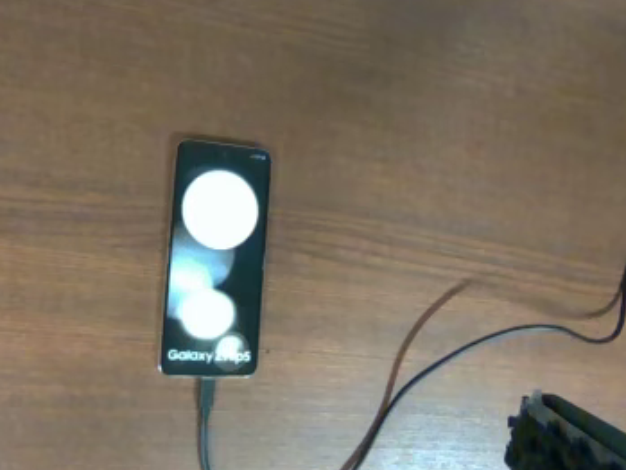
Estimate how far from the lens the spot at (311, 205) is.
Answer:
0.449 m
The spot at (70, 393) — depth?
Answer:
0.373 m
The spot at (519, 345) — depth?
Answer:
0.523 m
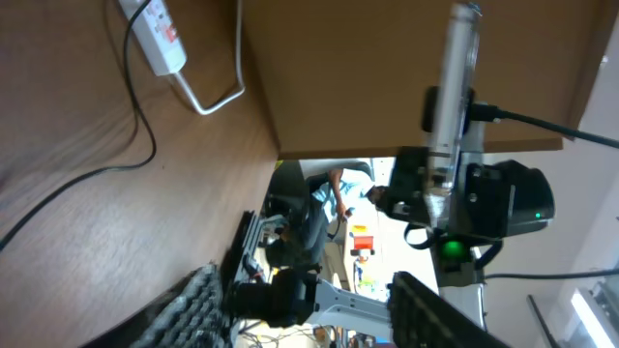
Estimate how far from the lens the spot at (511, 222) is.
Answer:
0.308 m
The spot at (101, 220) — depth?
Answer:
0.337 m
The spot at (356, 57) — depth?
Answer:
0.783 m
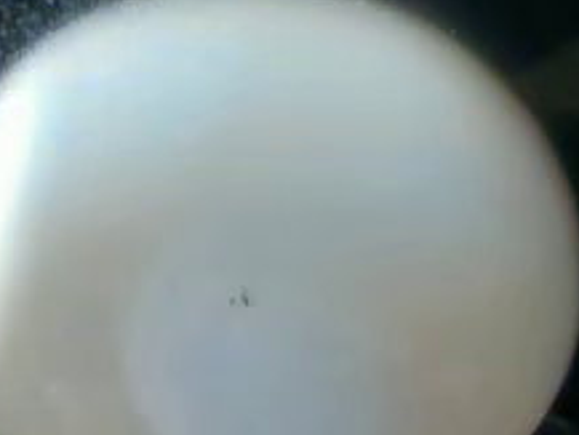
Estimate how far from the lens the spot at (28, 241) is.
Answer:
0.068 m
The spot at (190, 390) — depth?
Answer:
0.073 m
The spot at (278, 174) — depth?
Answer:
0.067 m
